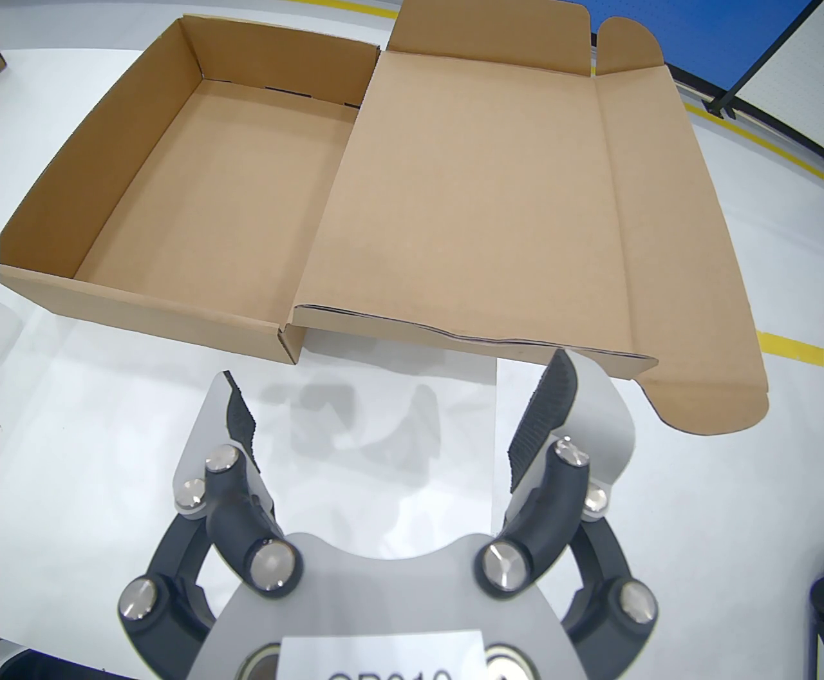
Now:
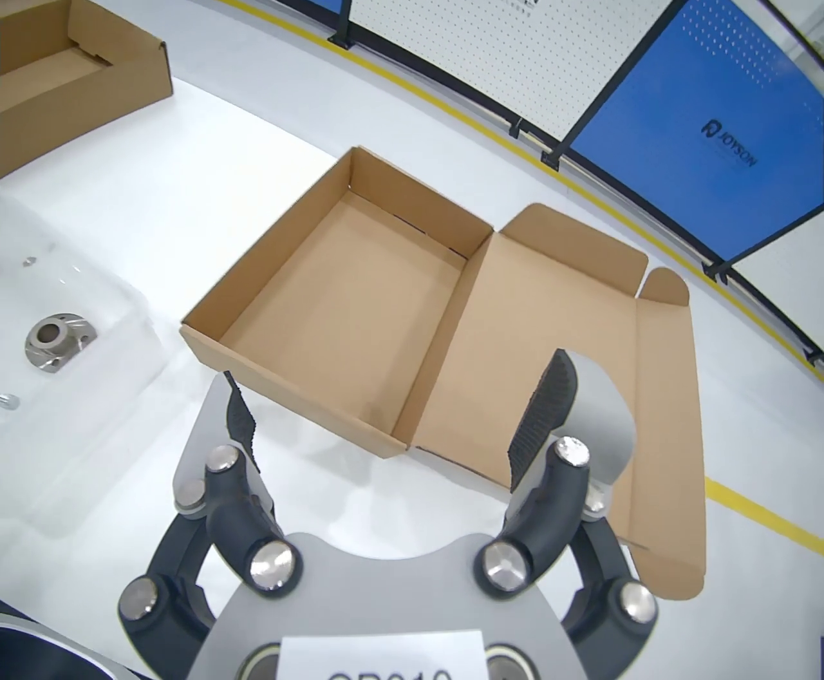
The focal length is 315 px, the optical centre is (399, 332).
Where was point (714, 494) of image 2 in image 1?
[767, 344]
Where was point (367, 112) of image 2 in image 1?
hidden
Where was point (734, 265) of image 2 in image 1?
[737, 93]
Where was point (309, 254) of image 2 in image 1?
[163, 161]
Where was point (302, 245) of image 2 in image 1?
[152, 153]
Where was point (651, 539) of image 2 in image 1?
[673, 362]
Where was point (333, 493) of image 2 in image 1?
hidden
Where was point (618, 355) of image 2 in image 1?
[581, 148]
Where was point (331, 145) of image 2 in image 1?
hidden
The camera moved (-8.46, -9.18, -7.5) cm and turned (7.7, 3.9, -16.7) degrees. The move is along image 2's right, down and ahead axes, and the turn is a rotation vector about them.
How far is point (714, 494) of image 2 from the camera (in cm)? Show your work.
In image 1: (767, 344)
Lens distortion: too large to triangulate
Depth by eye ≈ 118.4 cm
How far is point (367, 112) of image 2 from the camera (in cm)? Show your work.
In image 1: hidden, so can't triangulate
Depth by eye ≈ 138.7 cm
